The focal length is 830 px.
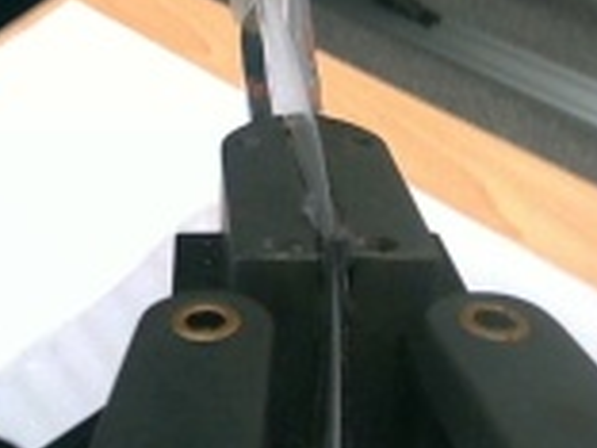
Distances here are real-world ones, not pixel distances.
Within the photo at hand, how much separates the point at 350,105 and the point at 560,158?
0.86 meters

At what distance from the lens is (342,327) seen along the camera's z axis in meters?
0.08

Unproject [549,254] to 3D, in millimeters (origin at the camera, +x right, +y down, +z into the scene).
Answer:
(112, 13, 389)

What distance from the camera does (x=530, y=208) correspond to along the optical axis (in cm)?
40.7

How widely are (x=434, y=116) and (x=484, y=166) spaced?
0.147 ft

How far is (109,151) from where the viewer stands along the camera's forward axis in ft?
1.47

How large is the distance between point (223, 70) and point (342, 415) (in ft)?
1.39

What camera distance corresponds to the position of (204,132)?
0.45 m

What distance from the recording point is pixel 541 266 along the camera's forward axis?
0.38 meters

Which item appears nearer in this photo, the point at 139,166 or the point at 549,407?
the point at 549,407

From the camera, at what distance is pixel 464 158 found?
1.420 feet

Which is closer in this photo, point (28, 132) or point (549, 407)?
point (549, 407)

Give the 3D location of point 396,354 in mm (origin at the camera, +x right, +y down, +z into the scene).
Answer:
(9, 12, 80)

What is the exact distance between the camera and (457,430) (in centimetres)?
6.6

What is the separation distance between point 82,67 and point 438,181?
0.742 feet

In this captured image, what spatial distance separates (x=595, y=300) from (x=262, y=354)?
323 millimetres

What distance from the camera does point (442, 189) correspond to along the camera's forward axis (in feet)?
1.38

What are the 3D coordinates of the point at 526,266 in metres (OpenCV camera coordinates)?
(0.099, 0.018, 0.379)

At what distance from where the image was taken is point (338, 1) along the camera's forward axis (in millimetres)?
1541
